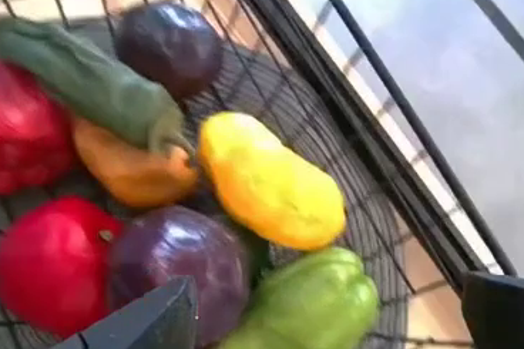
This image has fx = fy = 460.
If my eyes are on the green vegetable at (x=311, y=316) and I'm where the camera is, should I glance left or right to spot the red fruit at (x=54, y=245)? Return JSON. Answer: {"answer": "left"}
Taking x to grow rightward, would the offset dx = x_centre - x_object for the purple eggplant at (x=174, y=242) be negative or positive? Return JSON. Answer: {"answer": "positive"}
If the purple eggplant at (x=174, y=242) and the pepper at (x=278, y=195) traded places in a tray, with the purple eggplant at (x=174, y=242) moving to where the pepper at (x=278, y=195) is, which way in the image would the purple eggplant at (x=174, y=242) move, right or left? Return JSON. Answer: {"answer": "right"}
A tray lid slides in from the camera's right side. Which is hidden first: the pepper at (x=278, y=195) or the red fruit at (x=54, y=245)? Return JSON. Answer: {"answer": "the pepper"}
